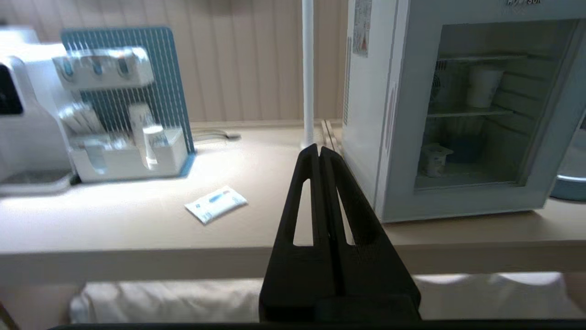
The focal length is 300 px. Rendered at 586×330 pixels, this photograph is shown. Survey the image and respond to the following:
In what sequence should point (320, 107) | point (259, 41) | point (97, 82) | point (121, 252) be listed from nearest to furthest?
1. point (121, 252)
2. point (97, 82)
3. point (259, 41)
4. point (320, 107)

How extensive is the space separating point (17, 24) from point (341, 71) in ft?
3.763

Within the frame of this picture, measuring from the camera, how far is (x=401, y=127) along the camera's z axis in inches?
21.25

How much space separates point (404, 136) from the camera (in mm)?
549

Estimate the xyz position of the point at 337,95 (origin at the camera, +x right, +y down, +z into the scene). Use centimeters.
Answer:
(17.3, -29.1, 116.5)

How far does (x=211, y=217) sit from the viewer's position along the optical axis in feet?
2.247

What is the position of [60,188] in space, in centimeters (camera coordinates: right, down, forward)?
(-63.0, 4.9, 81.1)

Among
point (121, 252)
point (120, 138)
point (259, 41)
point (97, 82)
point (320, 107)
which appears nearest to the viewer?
point (121, 252)

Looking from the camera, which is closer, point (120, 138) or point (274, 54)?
point (120, 138)

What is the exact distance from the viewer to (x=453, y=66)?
741mm

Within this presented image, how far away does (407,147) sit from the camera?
56.3 cm

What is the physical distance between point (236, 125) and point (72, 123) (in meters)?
0.543

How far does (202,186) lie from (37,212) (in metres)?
0.393

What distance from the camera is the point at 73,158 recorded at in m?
0.815

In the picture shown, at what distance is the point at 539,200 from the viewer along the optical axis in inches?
25.75

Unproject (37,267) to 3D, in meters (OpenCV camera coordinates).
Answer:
(-0.535, 0.205, 0.626)

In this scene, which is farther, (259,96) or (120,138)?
(259,96)

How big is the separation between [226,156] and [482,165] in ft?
2.433

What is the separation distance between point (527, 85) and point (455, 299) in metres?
0.591

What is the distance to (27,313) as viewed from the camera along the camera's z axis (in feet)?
2.502

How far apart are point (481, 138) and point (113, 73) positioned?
0.952 metres

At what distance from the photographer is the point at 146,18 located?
102.5 centimetres

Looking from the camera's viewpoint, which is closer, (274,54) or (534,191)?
(534,191)
